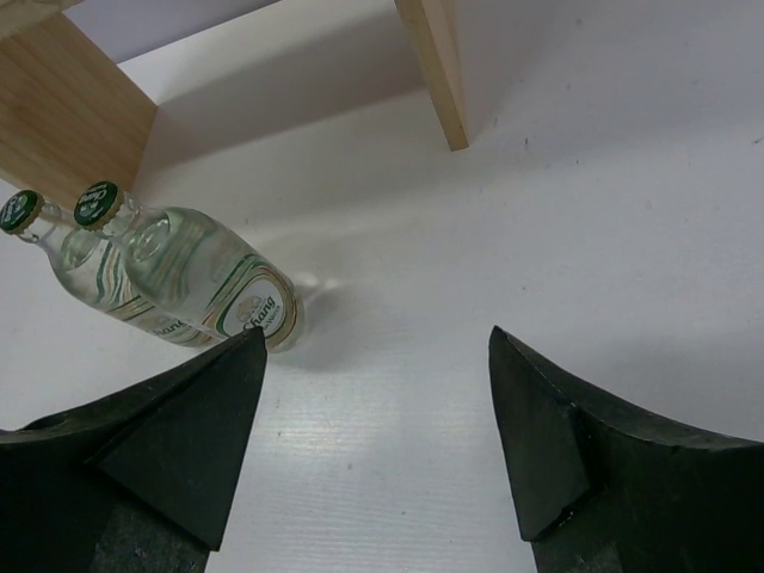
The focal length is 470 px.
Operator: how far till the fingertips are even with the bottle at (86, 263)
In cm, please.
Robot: 10.8 centimetres
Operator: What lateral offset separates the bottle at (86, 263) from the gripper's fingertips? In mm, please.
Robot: 181 millimetres left
